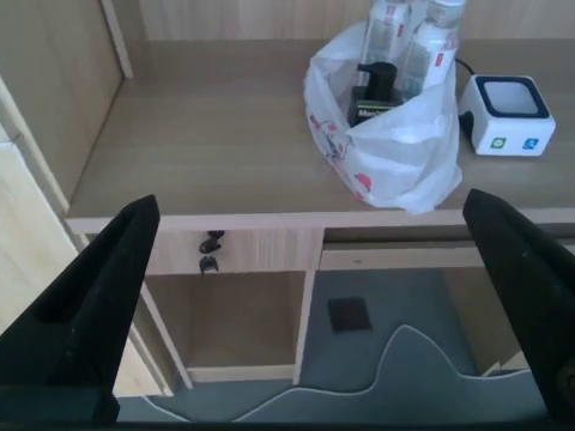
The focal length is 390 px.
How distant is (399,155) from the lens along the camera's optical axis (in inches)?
15.47

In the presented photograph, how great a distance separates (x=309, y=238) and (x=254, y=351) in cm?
45.8

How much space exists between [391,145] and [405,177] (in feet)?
0.13

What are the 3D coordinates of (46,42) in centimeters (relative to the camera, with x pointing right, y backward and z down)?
(-24.7, -39.4, -17.7)

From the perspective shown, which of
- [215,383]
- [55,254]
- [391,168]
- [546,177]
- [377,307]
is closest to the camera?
[391,168]

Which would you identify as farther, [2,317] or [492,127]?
[2,317]

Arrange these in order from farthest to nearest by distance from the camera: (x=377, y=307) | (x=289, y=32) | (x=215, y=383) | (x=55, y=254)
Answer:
(x=377, y=307), (x=215, y=383), (x=289, y=32), (x=55, y=254)

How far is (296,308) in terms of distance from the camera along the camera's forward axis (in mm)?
734

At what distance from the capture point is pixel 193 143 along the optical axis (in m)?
0.52

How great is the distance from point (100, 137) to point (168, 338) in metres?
0.38

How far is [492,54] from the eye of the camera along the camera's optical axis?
28.33 inches

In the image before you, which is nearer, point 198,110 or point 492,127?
point 492,127

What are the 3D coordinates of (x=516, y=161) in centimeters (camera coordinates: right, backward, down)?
(30.4, -53.3, -7.2)

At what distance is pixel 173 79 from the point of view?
0.61 m

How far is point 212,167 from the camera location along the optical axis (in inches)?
19.42

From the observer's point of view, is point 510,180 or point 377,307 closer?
point 510,180

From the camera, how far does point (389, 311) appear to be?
1050 mm

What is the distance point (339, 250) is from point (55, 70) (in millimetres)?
396

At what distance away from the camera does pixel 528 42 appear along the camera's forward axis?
0.75m

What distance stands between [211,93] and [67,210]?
27.2 cm

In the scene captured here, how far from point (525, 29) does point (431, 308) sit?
0.68 meters

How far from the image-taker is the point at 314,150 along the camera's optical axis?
1.716 ft

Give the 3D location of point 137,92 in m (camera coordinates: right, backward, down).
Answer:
(-0.227, -0.584, -0.184)
